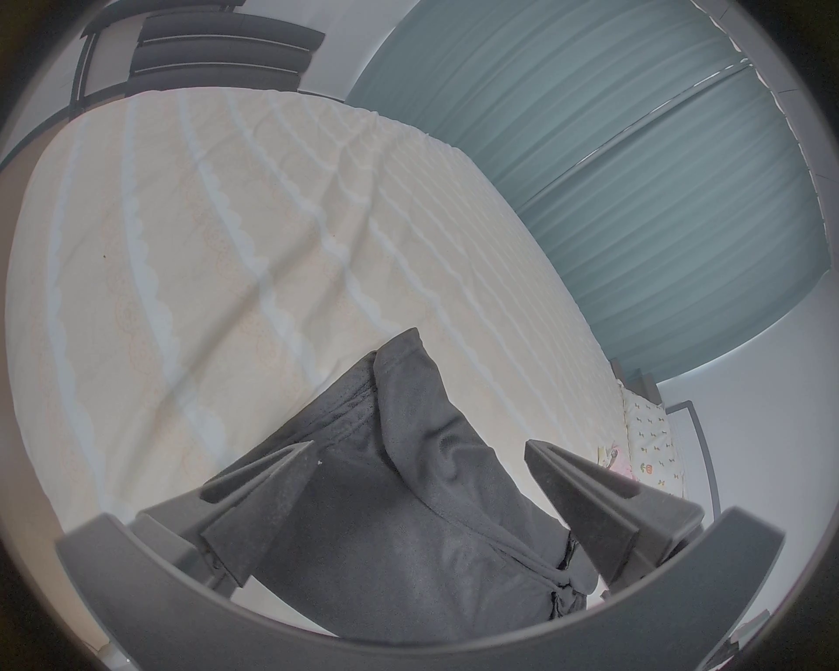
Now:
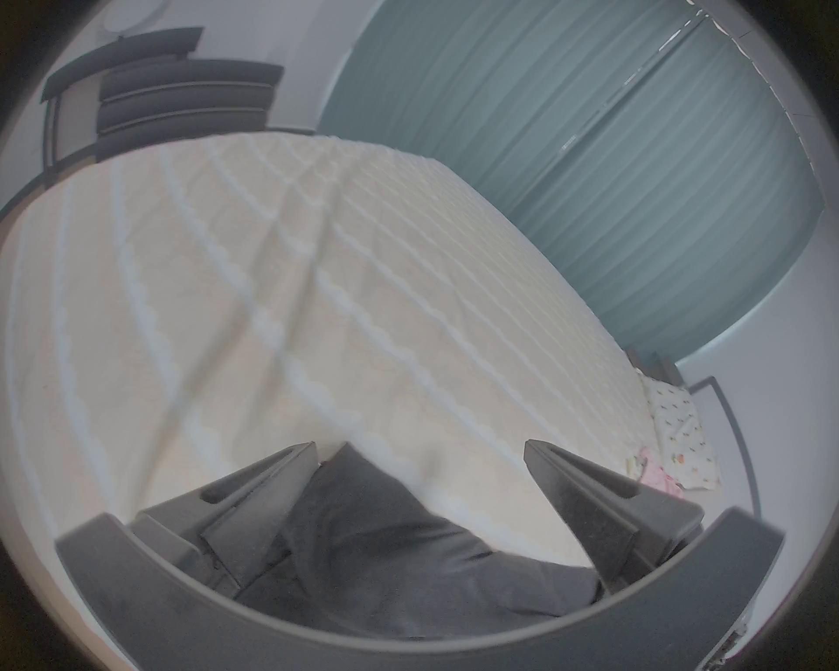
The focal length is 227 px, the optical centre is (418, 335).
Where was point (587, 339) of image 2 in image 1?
[575, 337]
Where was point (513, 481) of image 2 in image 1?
[505, 419]
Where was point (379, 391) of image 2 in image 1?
[412, 317]
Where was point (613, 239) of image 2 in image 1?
[614, 254]
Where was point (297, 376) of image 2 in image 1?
[354, 290]
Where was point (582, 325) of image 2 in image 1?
[571, 324]
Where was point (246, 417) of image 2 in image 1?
[313, 309]
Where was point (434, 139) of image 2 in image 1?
[460, 130]
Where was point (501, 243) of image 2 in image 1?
[510, 236]
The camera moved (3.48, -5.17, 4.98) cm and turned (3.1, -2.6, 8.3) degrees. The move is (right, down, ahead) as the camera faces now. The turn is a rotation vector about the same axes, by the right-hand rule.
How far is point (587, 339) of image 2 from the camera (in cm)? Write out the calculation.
In image 1: (575, 337)
Lens distortion: too large to triangulate
Depth by eye ~ 63.6 cm
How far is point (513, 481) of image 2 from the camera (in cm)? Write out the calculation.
In image 1: (505, 419)
Lens distortion: too large to triangulate
Depth by eye ~ 20.1 cm
